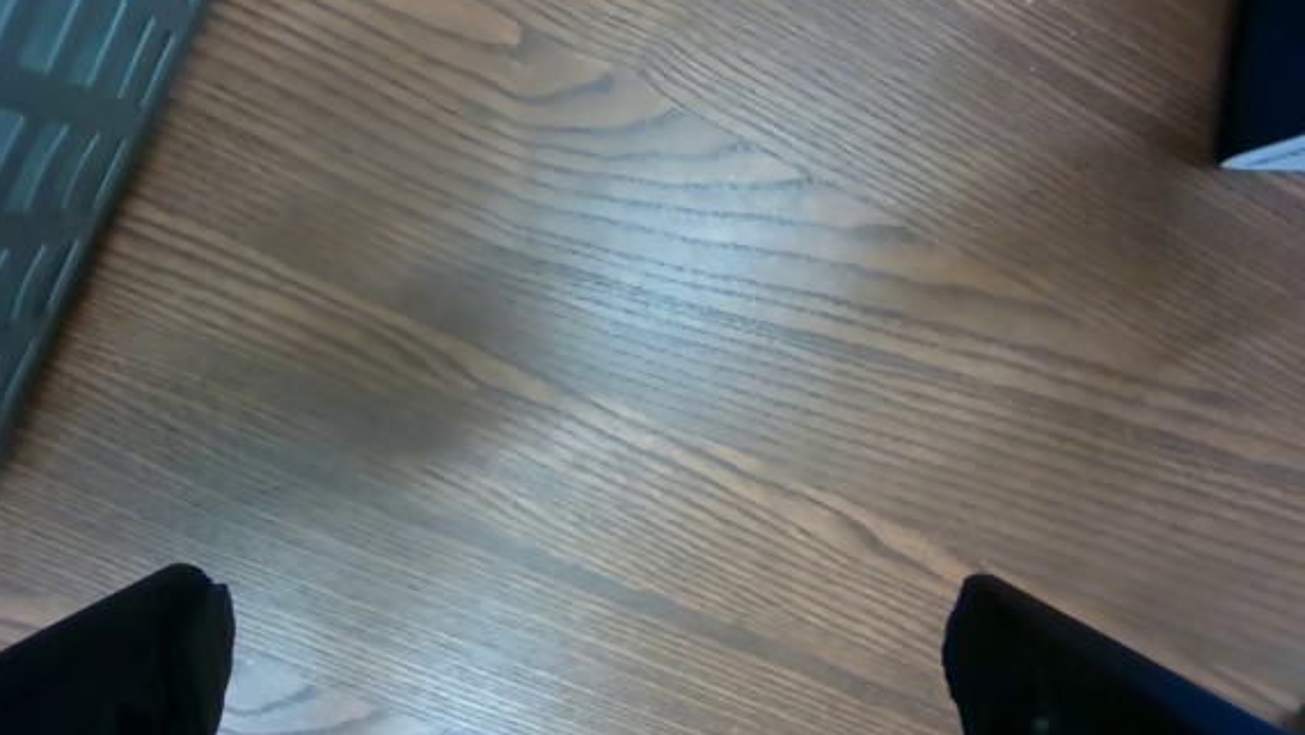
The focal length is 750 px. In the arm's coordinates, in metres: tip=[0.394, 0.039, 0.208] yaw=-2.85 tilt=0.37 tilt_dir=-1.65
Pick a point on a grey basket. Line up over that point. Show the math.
Grey basket: pixel (14, 33)
Where the gripper would land: (499, 368)
Error right in the picture ≈ -0.107 m
Error up in the picture ≈ 0.091 m
Picture right, in the arm's axes = (cos(yaw), sin(yaw)) = (cos(-2.85), sin(-2.85)) = (-0.958, -0.287)
Picture up, in the arm's axes = (-sin(yaw), cos(yaw)) = (0.287, -0.958)
Move = error right × picture right + error up × picture up = -0.107 × (-0.958, -0.287) + 0.091 × (0.287, -0.958) = (0.129, -0.056) m
Goal = tip + move = (0.394, 0.039) + (0.129, -0.056) = (0.523, -0.017) m
Distance to move = √(0.129² + (-0.056)²) = 0.141 m
Lined up before moving (within 0.02 m)? 0.141 ≥ 0.02, so no
